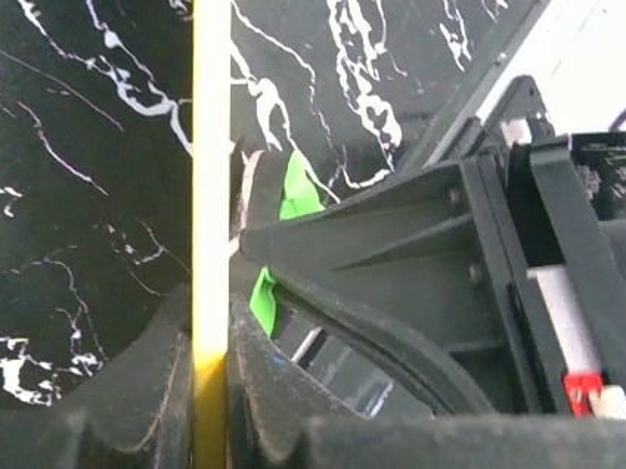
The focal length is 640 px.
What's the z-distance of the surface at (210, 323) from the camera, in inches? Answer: 4.1 in
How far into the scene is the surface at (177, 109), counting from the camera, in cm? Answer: 29.6 cm
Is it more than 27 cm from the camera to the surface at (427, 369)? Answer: No
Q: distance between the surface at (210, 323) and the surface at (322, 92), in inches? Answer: 10.9 in
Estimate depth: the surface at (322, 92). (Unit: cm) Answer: 36.4 cm
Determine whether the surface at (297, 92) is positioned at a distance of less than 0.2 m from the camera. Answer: No
